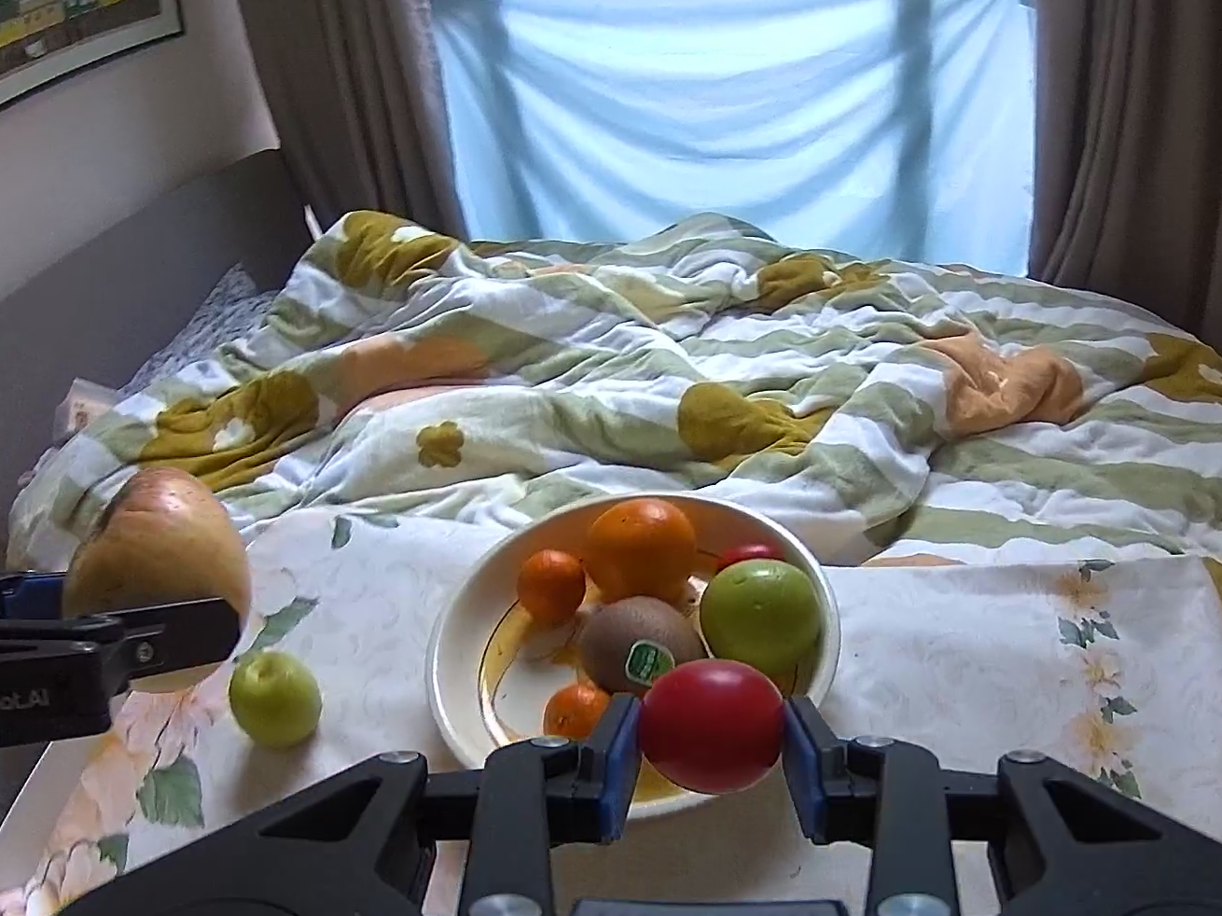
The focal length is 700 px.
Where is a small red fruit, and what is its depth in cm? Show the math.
Position in the image: (712, 725)
Edge pixels: (705, 794), (717, 659)
Apparent size = √((717 − 705)² + (794 − 659)²) = 136 px
True size ≈ 2.6 cm
Depth = focal length × true size / apparent size = 700 × 2.6 / 136 = 13.4 cm
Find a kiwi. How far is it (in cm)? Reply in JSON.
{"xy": [637, 641], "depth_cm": 30.0}
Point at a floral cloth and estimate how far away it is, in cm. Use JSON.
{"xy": [1024, 664], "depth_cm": 32.5}
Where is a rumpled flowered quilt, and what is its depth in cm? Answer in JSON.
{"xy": [698, 384], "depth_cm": 79.5}
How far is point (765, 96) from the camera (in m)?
1.226
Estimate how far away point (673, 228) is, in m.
1.264
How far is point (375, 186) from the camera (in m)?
1.316
